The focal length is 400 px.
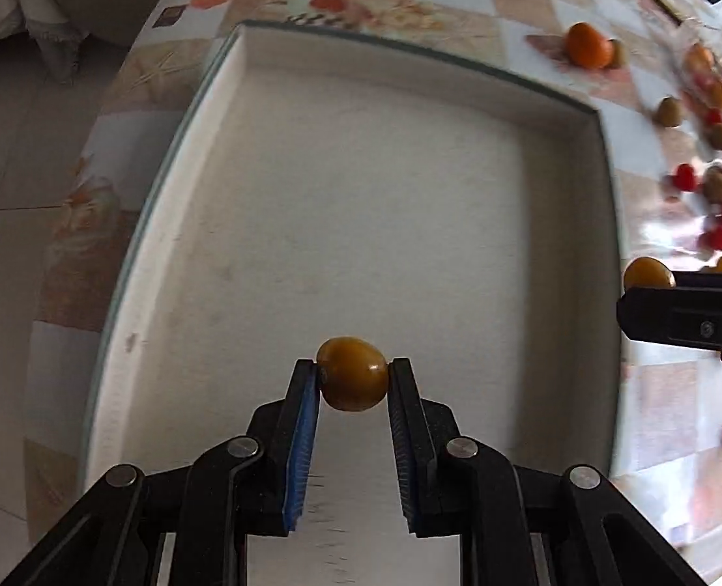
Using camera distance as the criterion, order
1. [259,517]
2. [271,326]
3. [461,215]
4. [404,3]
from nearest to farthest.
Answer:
[259,517]
[271,326]
[461,215]
[404,3]

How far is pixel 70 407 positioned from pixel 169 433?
0.188ft

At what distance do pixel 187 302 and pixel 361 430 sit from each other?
92 millimetres

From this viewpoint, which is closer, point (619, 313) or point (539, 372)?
point (619, 313)

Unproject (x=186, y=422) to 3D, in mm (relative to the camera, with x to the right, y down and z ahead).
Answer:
(-73, 55, 152)

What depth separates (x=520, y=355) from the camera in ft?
0.572

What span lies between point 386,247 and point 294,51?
0.393 ft

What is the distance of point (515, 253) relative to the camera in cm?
18.7

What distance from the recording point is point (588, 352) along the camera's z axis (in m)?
0.169

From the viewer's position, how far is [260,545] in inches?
5.56

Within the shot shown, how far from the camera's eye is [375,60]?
0.189 m

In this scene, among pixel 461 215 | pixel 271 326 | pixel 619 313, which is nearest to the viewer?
pixel 619 313

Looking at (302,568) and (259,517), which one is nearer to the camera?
(259,517)

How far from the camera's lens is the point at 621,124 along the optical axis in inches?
9.02

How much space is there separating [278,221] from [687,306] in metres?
0.166

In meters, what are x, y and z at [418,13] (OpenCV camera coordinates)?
(0.041, -0.194, 0.230)

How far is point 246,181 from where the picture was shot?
182mm

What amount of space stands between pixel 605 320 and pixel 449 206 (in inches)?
3.68

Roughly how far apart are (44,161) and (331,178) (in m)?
1.003

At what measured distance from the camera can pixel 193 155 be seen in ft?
0.545

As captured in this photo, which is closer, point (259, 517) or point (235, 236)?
point (259, 517)

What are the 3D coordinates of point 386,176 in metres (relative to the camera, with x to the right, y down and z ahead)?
(0.012, -0.057, 0.190)

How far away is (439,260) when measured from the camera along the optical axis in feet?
0.595
